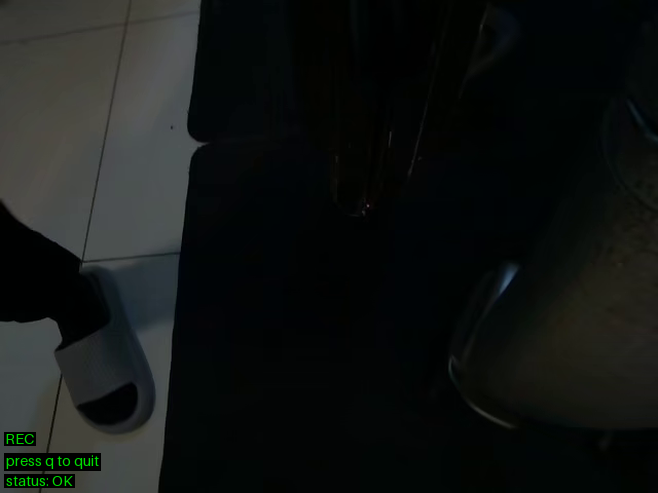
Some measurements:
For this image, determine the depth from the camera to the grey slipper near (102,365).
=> 0.589 metres.
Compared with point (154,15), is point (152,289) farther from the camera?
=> No.
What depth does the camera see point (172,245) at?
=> 0.660 metres.
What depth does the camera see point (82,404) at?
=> 0.583 metres.
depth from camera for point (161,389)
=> 0.588 metres.
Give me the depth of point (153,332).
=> 0.619 metres.
